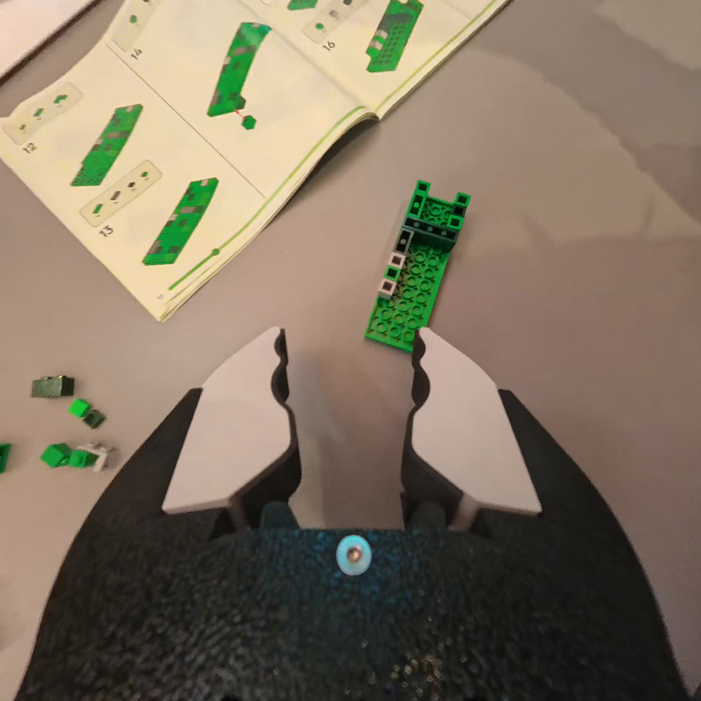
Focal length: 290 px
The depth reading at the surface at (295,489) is 7.7 cm.
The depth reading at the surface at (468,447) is 7.3 cm.
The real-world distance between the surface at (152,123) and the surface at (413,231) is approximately 18.7 cm.
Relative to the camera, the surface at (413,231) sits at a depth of 16.8 cm.
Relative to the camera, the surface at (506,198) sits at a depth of 18.8 cm.
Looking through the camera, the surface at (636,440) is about 16.3 cm away.
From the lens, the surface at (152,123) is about 19.4 cm away.
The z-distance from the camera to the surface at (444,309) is 17.6 cm.
